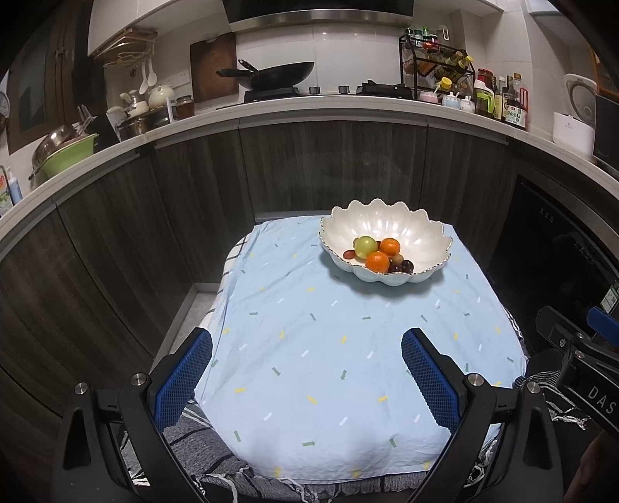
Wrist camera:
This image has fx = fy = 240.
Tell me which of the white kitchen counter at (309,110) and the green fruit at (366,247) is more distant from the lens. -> The white kitchen counter
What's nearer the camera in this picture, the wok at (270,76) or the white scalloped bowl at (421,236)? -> The white scalloped bowl
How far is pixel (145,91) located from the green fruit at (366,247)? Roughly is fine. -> About 143 centimetres
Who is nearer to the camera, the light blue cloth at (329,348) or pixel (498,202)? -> The light blue cloth at (329,348)
